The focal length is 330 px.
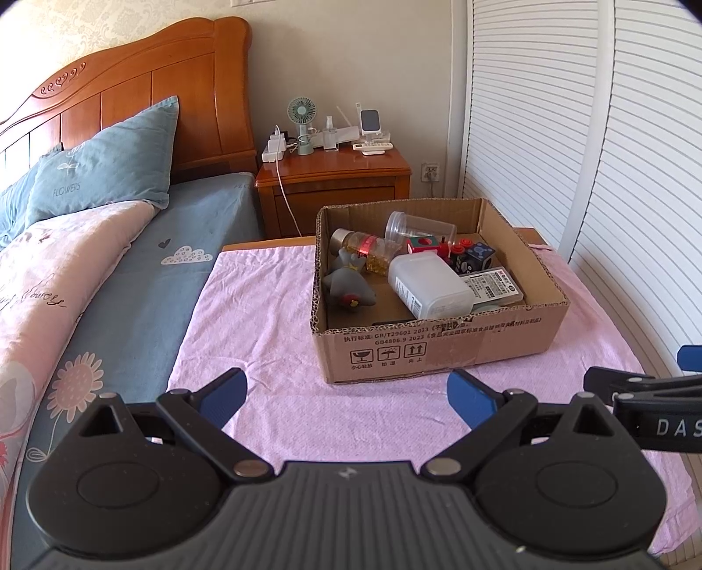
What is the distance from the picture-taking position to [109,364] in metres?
0.440

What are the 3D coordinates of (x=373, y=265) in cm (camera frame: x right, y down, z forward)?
(3.2, -3.4, 39.4)

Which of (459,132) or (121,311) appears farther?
(459,132)

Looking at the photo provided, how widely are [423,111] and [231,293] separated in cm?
116.2

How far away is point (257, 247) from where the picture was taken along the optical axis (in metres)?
0.515

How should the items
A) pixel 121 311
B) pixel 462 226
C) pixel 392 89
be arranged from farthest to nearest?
pixel 392 89
pixel 121 311
pixel 462 226

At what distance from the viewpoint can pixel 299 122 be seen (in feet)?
3.322

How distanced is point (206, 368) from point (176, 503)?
1.058ft

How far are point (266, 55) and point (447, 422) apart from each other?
4.236 ft

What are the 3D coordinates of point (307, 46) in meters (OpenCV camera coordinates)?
(-0.147, -0.932, 0.966)

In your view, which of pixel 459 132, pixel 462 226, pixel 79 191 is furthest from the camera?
pixel 459 132

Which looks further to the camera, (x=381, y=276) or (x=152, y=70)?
(x=152, y=70)

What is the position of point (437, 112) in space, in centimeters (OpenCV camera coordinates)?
(37.9, -75.6, 117.7)

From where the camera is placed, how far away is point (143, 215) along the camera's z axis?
2.542 feet

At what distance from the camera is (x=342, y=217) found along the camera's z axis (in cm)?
46.2

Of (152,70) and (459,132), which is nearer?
(152,70)

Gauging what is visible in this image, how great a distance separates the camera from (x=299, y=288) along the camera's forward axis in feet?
1.417

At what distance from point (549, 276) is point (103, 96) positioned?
149.3 cm

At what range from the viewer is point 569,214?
24.32 inches

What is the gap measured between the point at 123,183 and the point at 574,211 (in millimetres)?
1221

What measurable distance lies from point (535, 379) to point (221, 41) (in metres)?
1.266

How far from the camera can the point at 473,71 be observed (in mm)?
984

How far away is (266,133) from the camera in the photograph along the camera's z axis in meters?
1.147
